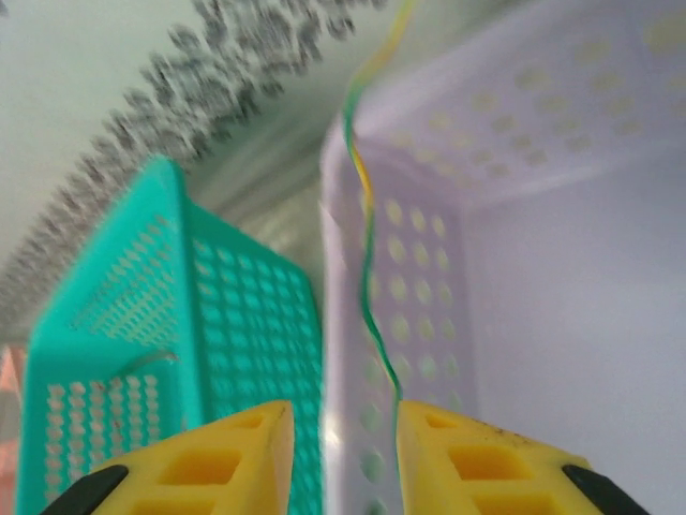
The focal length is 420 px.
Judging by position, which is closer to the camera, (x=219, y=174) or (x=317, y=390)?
(x=317, y=390)

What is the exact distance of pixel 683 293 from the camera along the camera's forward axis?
138mm

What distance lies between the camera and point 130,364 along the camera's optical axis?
356 mm

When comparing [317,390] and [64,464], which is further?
[64,464]

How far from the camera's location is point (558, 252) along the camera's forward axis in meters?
0.165

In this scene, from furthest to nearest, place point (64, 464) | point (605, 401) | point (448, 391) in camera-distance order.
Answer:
point (64, 464) > point (448, 391) > point (605, 401)

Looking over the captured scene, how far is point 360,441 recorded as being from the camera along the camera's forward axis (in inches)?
5.60

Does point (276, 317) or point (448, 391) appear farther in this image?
point (276, 317)

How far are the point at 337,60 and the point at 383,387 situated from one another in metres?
0.186

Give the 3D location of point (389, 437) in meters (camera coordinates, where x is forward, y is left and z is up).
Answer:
(0.150, -0.017, -0.063)

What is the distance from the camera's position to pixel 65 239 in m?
0.427

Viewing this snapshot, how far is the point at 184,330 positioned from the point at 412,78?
0.120 metres

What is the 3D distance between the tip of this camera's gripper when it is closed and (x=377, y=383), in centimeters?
5.9

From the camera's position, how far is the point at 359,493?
0.139 meters

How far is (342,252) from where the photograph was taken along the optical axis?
14.7 cm

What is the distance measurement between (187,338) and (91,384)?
0.244 m

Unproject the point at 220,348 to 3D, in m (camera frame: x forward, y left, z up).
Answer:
(0.170, 0.050, -0.035)

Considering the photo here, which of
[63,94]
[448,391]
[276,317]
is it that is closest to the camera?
[448,391]

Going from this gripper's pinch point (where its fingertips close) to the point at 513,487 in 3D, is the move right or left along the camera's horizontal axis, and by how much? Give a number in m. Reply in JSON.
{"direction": "right", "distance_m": 0.023}

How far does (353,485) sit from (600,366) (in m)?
0.097

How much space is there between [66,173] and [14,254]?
0.204m

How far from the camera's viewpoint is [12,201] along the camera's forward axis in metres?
0.348

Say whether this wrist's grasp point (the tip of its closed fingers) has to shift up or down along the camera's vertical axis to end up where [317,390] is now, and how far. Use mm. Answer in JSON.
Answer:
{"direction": "down", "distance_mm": 33}

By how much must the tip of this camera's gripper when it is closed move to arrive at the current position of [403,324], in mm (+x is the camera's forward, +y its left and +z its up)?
(70, -23, 11)

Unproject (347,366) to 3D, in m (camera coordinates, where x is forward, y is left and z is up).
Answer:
(0.142, -0.002, -0.035)

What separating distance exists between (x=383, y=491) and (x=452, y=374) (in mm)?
54

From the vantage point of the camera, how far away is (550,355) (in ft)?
0.532
